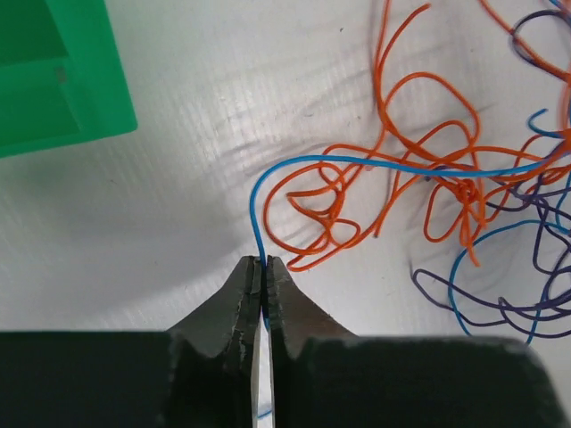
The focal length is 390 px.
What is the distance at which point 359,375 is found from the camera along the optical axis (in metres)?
0.032

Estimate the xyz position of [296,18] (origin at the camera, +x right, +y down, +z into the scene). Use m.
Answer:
(0.004, -0.076, 0.150)

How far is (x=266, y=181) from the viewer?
162 mm

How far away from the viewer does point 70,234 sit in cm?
13.9

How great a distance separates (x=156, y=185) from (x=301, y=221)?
0.210 feet

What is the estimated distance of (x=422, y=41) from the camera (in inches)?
6.82

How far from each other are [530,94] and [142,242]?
0.204m

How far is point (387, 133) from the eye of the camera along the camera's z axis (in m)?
0.178

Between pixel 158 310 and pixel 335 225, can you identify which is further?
pixel 335 225

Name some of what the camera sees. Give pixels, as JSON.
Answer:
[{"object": "blue cable", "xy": [384, 164]}]

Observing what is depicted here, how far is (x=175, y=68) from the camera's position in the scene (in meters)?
0.138

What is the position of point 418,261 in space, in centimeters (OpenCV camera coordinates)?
(7.0, 2.5, 20.5)

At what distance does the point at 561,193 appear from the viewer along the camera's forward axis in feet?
0.755

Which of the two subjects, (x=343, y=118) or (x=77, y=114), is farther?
(x=343, y=118)

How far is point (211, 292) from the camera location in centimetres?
16.6

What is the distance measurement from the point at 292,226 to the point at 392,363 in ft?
0.458

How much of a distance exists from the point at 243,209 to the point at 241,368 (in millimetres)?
106

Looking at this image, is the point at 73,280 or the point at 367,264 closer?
the point at 73,280
